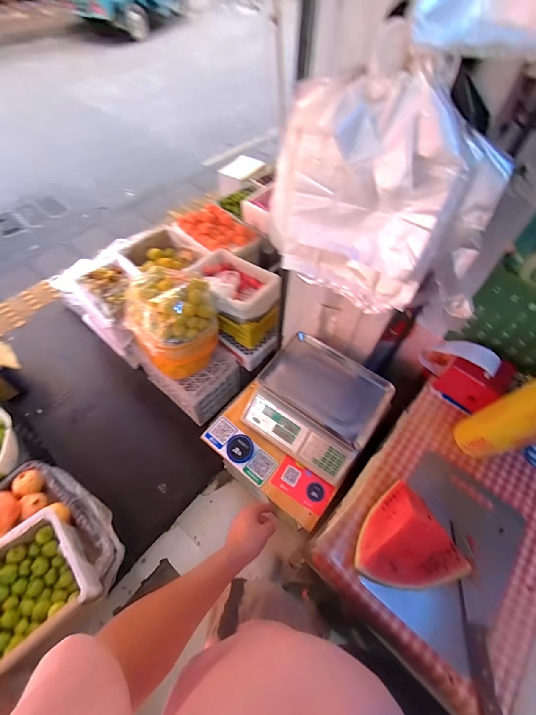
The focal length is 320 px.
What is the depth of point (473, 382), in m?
0.757
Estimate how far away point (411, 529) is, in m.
0.538
